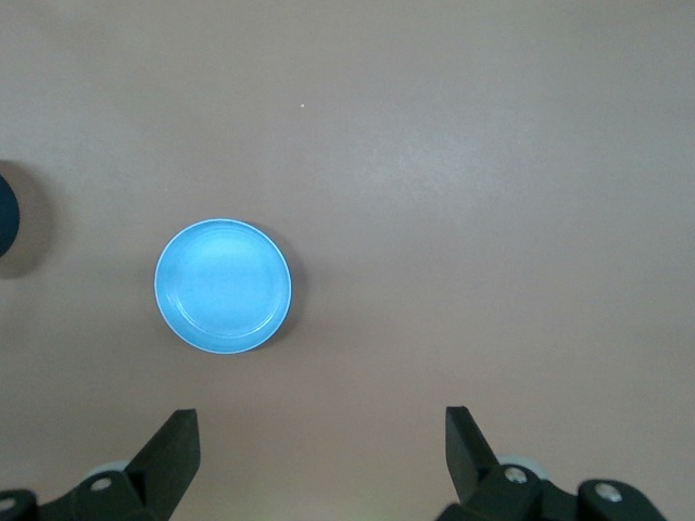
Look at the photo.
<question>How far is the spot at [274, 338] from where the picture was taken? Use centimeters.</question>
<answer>63.7 cm.</answer>
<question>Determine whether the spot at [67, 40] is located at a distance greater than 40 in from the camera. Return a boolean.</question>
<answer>False</answer>
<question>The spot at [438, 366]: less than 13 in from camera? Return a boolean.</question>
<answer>False</answer>
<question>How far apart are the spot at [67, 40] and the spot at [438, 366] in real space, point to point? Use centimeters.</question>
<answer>71.1 cm.</answer>
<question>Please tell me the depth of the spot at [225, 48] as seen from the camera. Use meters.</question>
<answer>0.584 m.</answer>
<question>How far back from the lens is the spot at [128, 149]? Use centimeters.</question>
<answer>60.2 cm.</answer>
